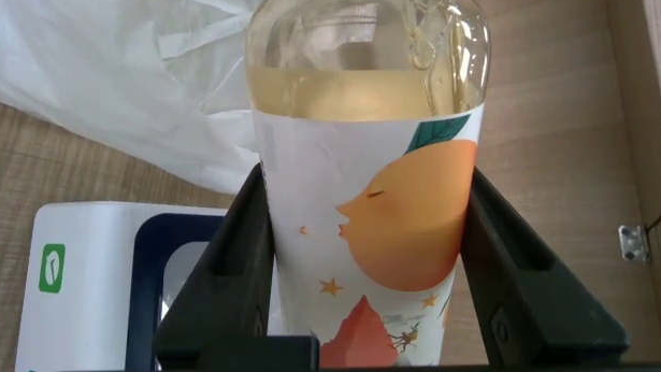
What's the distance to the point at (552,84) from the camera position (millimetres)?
396 mm.
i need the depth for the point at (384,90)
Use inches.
2.9 in.
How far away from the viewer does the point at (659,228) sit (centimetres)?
29.6 cm.
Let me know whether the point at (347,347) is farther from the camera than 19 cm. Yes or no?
No.
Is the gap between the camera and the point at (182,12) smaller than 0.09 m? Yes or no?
No.
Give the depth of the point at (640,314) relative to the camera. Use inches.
12.7 in.
